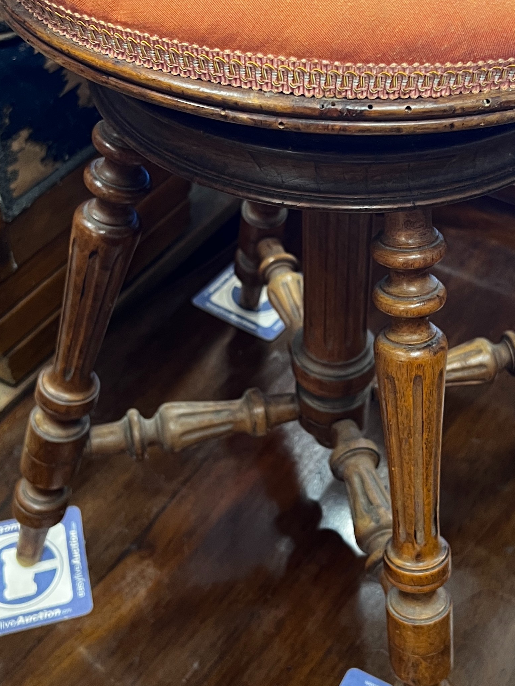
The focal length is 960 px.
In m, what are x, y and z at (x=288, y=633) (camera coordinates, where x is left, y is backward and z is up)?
(-0.03, -0.92, -0.27)

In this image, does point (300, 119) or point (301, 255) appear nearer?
point (300, 119)

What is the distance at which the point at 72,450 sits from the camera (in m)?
0.87

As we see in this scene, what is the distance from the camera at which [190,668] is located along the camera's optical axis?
90cm

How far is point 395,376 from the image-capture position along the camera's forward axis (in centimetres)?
63

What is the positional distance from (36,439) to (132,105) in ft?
1.12

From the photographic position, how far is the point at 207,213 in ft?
4.56

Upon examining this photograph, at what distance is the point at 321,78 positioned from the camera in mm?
455

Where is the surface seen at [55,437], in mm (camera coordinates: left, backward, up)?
(171, -851, -79)

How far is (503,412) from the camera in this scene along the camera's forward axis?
1.09 meters

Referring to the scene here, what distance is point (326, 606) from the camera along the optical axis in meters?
0.94

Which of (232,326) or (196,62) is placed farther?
(232,326)

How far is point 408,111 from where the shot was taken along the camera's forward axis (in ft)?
1.52

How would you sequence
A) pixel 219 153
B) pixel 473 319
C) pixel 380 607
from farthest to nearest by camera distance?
pixel 473 319 > pixel 380 607 > pixel 219 153

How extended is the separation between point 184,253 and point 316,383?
49 cm

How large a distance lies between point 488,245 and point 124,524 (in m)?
0.61

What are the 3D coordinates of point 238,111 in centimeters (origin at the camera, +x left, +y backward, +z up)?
(1, -48, 12)

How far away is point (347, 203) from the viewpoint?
0.56m

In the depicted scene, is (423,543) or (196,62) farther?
(423,543)

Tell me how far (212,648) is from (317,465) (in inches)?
9.0

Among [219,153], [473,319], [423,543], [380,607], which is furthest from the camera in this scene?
[473,319]

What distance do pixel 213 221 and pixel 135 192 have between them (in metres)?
0.65

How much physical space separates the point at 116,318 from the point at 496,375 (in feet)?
1.65
